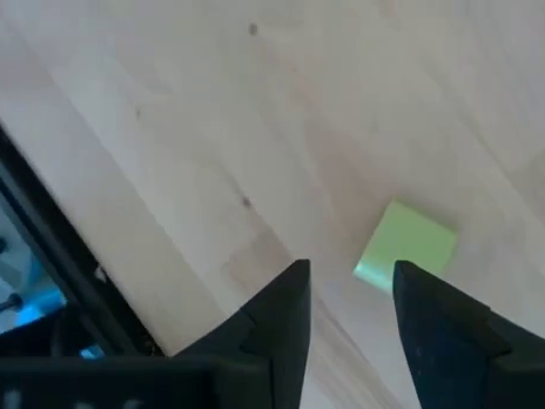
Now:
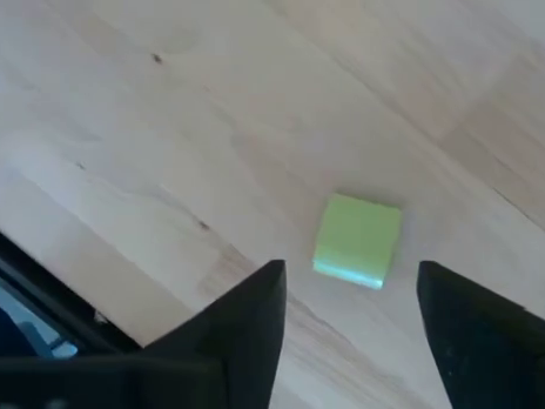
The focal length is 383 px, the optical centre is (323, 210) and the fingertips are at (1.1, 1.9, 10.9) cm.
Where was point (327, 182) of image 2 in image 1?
[388, 187]
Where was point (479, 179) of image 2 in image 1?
[539, 216]
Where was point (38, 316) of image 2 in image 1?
[34, 255]
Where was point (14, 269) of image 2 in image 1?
[22, 192]
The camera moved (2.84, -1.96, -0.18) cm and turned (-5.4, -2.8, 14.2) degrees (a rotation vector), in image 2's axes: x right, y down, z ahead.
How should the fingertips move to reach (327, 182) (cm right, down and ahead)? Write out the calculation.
Match in image 1: (388, 187)
Lens distortion: small
Corrected for the turn = (388, 187) rotated by (5.4, 2.8, -14.2) degrees = (396, 132)
Disparity in x = 396 - 327 = 69 px
Pixels from centre = 396 - 323 = 73 px
Depth = (focal length · move right - pixels from centre · move ahead) / disparity = (383 · 2.84 - 73 · (-0.18)) / 69 = (1087.72 - (-13.14)) / 69 = 1100.86 / 69 = 16.0 cm
Right of the camera = (x - centre x) · depth / focal length = (327 - 323) · 16.0 / 383 = 0.2 cm
Down from the camera = (y - centre y) · depth / focal length = (182 - 210) · 16.0 / 383 = -1.2 cm
Offset = (right, down, depth) - fingertips = (0.2, -1.2, 16.0) - (1.1, 1.9, 10.9) = (-0.9, -3.1, 5.1) cm
Is that point where the fingertips would close? no
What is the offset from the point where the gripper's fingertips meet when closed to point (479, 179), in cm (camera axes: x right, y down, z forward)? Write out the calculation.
Match in image 1: (539, 216)
Lens distortion: small
Corrected for the turn = (539, 216) rotated by (5.4, 2.8, -14.2) degrees = (557, 122)
Disparity in x = 557 - 479 = 78 px
Pixels from centre = 557 - 323 = 234 px
Depth = (focal length · move right - pixels from centre · move ahead) / disparity = (383 · 2.84 - 234 · (-0.18)) / 78 = (1087.72 - (-42.12)) / 78 = 1129.84 / 78 = 14.5 cm
Right of the camera = (x - centre x) · depth / focal length = (479 - 323) · 14.5 / 383 = 5.9 cm
Down from the camera = (y - centre y) · depth / focal length = (179 - 210) · 14.5 / 383 = -1.2 cm
Offset = (right, down, depth) - fingertips = (5.9, -1.2, 14.5) - (1.1, 1.9, 10.9) = (4.8, -3.1, 3.6) cm
Is that point where the fingertips would close? no
